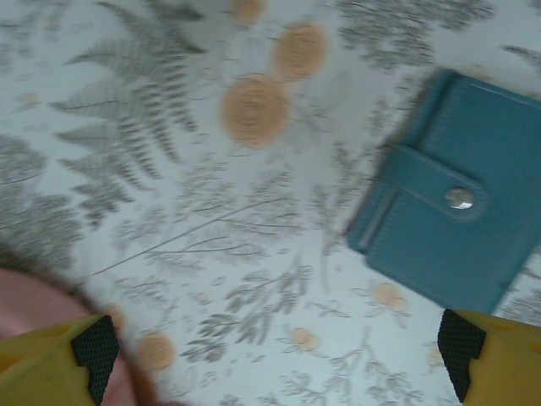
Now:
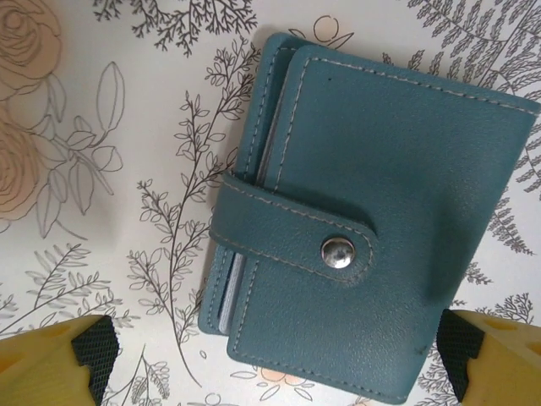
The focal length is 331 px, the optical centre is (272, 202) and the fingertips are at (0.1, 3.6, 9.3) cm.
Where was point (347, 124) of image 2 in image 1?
[482, 124]
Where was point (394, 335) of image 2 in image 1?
[486, 267]
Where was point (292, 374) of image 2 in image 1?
[406, 285]
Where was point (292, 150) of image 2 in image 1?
[444, 133]
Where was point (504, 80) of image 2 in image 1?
out of view
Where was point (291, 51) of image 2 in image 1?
[455, 79]
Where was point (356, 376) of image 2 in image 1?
[451, 295]
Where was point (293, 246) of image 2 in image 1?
[431, 190]
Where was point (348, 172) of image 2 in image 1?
[476, 152]
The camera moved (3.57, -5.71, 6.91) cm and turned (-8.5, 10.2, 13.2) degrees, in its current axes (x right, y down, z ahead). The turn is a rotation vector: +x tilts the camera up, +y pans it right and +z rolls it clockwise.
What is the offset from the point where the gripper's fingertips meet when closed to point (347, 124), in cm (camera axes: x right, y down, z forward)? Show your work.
In image 1: (482, 124)
Lens distortion: small
Corrected for the turn = (482, 124) rotated by (8.5, -10.2, -13.2) degrees = (389, 41)
Shift in y = 41 - 124 = -83 px
Pixels from centre = 41 - 202 = -161 px
Depth = (focal length * move down - pixels from centre * move ahead) / shift = (331 * (-5.71) - (-161) * 6.91) / (-83) = (-1890.01 - (-1112.51)) / (-83) = -777.5 / (-83) = 9.4 cm
Right of the camera = (x - centre x) * depth / focal length = (347 - 272) * 9.4 / 331 = 2.1 cm
Down from the camera = (y - centre y) * depth / focal length = (124 - 202) * 9.4 / 331 = -2.2 cm
From the fingertips = (right, down, depth) - fingertips = (2.1, -2.2, 9.4) - (0.1, 3.6, 9.3) = (2.0, -5.8, 0.1) cm
Would closing now pinch that exact spot? no
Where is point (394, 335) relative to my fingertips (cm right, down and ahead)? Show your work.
In image 1: (486, 267)
Lens distortion: small
Corrected for the turn = (486, 267) rotated by (8.5, -10.2, -13.2) degrees = (412, 175)
Shift in y = 175 - 335 = -160 px
Pixels from centre = 175 - 202 = -27 px
Depth = (focal length * move down - pixels from centre * move ahead) / shift = (331 * (-5.71) - (-27) * 6.91) / (-160) = (-1890.01 - (-186.57)) / (-160) = -1703.44 / (-160) = 10.6 cm
Right of the camera = (x - centre x) * depth / focal length = (394 - 272) * 10.6 / 331 = 3.9 cm
Down from the camera = (y - centre y) * depth / focal length = (335 - 202) * 10.6 / 331 = 4.3 cm
From the fingertips = (right, down, depth) - fingertips = (3.9, 4.3, 10.6) - (0.1, 3.6, 9.3) = (3.8, 0.7, 1.3) cm
Would closing now pinch that exact spot? maybe
